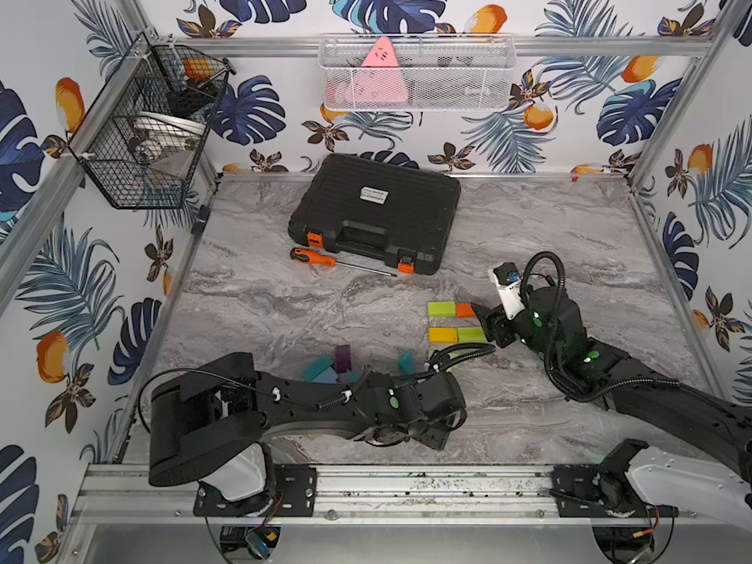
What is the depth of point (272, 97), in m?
1.082
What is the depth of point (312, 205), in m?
1.079
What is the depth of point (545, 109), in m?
1.112
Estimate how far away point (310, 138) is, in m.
1.187
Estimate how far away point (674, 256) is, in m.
1.115
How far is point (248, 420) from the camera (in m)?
0.435
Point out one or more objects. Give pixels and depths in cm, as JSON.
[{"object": "black plastic tool case", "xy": [400, 216], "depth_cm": 104.3}, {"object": "orange handled screwdriver", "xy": [299, 255], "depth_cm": 104.4}]
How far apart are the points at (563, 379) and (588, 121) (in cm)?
74.7
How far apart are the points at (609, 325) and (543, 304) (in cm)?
41.0
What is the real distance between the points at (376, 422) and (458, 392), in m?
0.154
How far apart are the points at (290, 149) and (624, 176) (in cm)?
94.9
